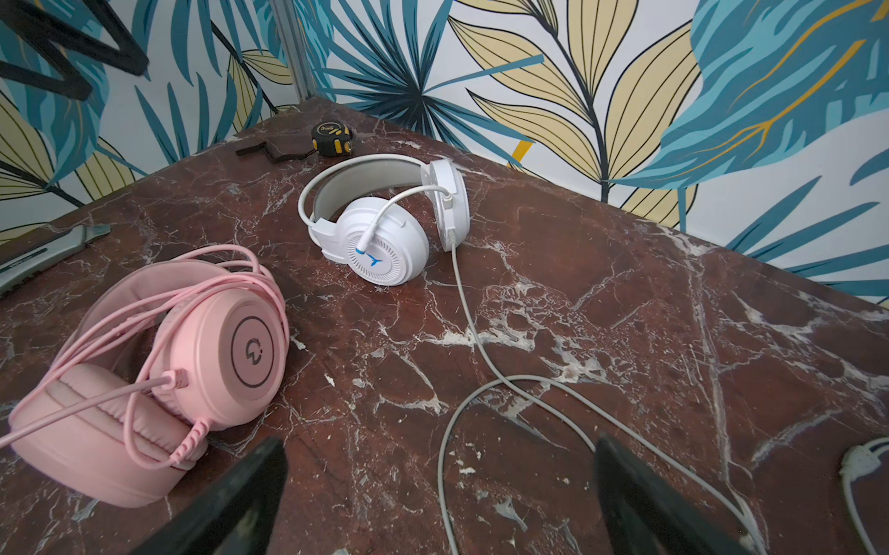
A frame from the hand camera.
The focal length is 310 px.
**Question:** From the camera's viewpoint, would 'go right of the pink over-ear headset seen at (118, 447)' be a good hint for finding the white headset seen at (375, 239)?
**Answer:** yes

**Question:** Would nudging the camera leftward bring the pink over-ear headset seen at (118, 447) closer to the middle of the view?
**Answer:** yes

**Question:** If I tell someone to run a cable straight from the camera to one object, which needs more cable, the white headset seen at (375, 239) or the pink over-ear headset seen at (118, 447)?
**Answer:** the white headset

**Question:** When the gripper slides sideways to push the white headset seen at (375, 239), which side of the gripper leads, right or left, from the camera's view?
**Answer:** left

